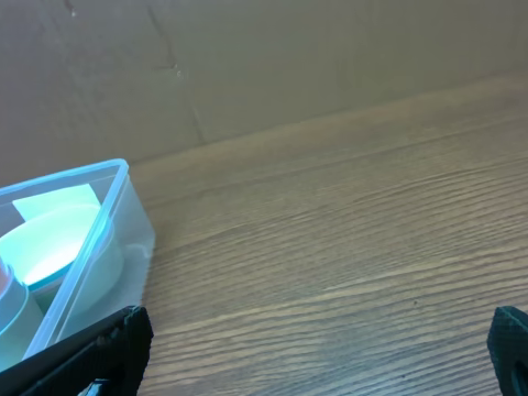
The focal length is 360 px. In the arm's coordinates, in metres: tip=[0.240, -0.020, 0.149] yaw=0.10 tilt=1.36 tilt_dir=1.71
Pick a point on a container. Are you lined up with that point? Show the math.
Container: pixel (114, 242)
Spot straight below the gripper: below the picture
Error right in the picture ~ -0.199 m
Error up in the picture ~ 0.171 m
Picture right, in the arm's axes = (cos(yaw), sin(yaw)) = (cos(0.10), sin(0.10)) = (0.995, 0.100)
Picture up, in the arm's axes = (-sin(yaw), cos(yaw)) = (-0.100, 0.995)
Move = error right * picture right + error up * picture up = -0.199 * (0.995, 0.100) + 0.171 * (-0.100, 0.995) = (-0.215, 0.150) m
Goal = tip + move = (0.240, -0.020) + (-0.215, 0.150) = (0.025, 0.130) m
Length of the move = sqrt((-0.215)**2 + 0.150**2) = 0.262 m
Lined up (within 0.02 m)? 0.262 >= 0.02, so no
